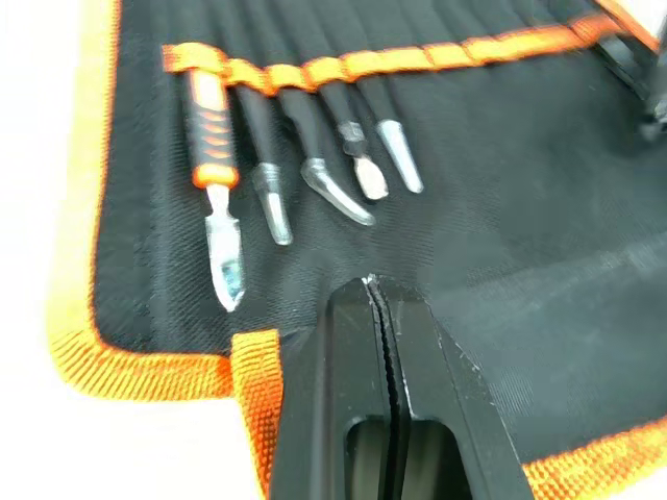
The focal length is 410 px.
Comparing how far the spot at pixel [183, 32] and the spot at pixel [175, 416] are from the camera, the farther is the spot at pixel [183, 32].
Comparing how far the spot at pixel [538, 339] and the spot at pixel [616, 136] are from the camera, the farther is the spot at pixel [616, 136].
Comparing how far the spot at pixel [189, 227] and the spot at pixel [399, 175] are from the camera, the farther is the spot at pixel [399, 175].
